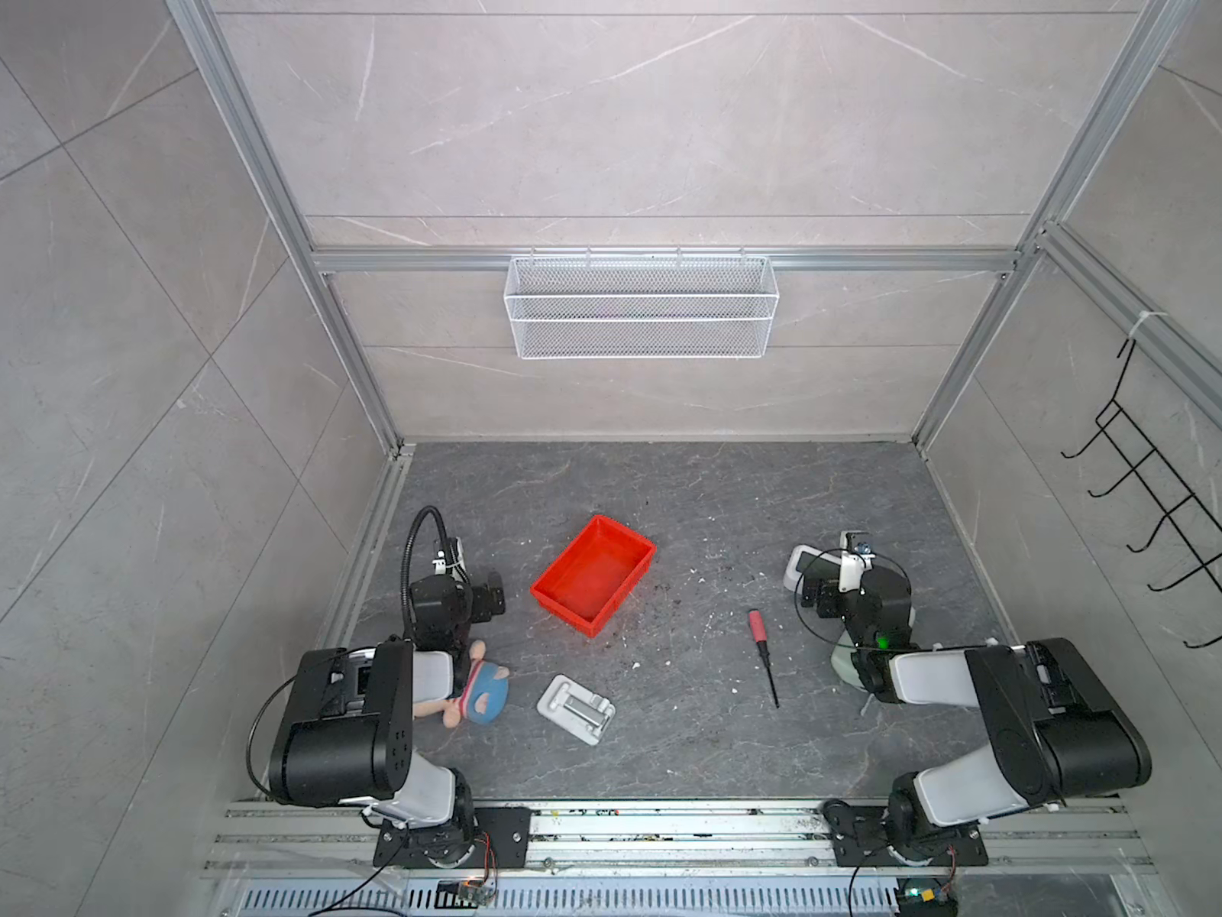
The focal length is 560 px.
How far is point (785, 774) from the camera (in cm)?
80.8
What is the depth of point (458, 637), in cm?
77.0
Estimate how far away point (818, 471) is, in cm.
119.1
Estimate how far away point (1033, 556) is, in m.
0.97
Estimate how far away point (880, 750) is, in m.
0.83
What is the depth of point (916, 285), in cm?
100.0
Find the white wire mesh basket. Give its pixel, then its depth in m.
(554, 305), 0.921 m
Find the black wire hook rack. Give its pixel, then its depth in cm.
(1219, 555), 63.6 cm
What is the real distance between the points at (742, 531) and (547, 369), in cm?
51.1
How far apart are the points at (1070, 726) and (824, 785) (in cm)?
41.5
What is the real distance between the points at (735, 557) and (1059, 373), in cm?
59.6
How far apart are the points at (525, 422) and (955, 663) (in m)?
0.95
